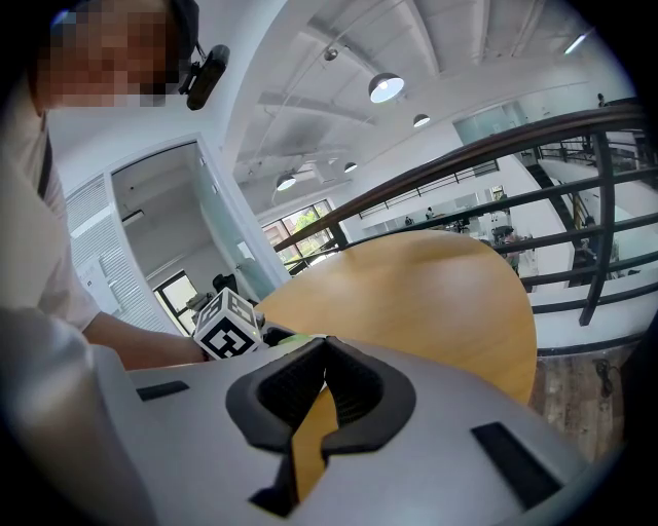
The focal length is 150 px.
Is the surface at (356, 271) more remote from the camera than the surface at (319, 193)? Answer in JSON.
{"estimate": false}
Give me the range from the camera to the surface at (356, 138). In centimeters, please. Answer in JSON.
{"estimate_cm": 526}
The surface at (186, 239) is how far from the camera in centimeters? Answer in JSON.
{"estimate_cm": 290}
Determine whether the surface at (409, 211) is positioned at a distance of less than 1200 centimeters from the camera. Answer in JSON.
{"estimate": true}
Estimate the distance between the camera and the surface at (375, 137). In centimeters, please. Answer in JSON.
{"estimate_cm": 494}
